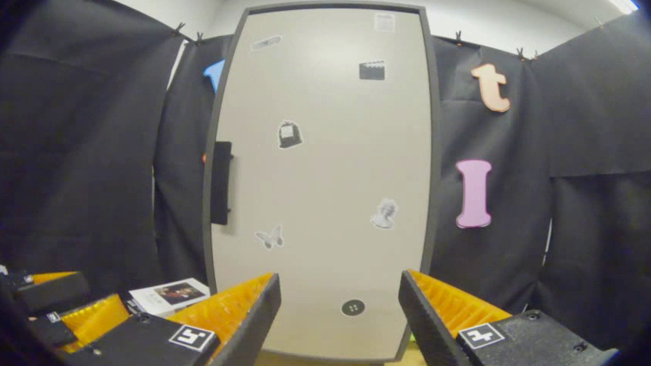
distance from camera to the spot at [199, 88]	995 millimeters
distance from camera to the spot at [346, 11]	361 millimeters
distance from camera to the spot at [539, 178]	790 millimeters
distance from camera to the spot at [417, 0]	991 millimeters
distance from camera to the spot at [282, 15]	372 millimeters
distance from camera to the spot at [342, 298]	363 millimeters
